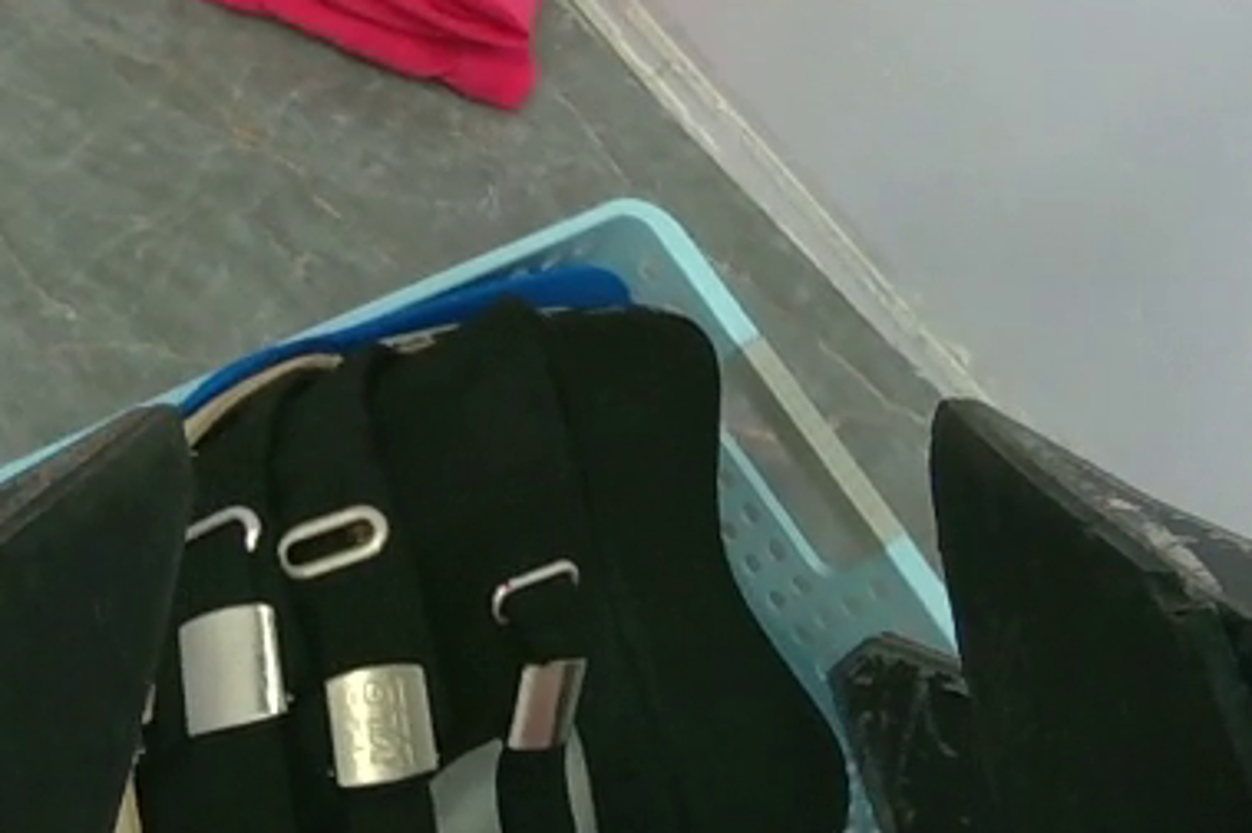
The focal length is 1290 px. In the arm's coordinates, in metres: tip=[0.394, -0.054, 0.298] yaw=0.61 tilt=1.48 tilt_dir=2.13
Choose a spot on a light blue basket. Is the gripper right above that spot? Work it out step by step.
Light blue basket: pixel (837, 573)
Going straight down, the gripper lands at: (294, 703)
Error right in the image: about 0.200 m
Error up in the image: about 0.089 m
Image right, in the arm's axes = (cos(yaw), sin(yaw)) = (cos(0.61), sin(0.61)) = (0.820, 0.573)
Image up, in the arm's axes = (-sin(yaw), cos(yaw)) = (-0.573, 0.820)
Move = error right * image right + error up * image up = 0.200 * (0.820, 0.573) + 0.089 * (-0.573, 0.820) = (0.113, 0.188) m
New position = tip + move = (0.394, -0.054) + (0.113, 0.188) = (0.507, 0.134) m
Distance to move = sqrt(0.113^2 + 0.188^2) = 0.219 m
Lined up (within 0.02 m)? 0.219 >= 0.02, so no
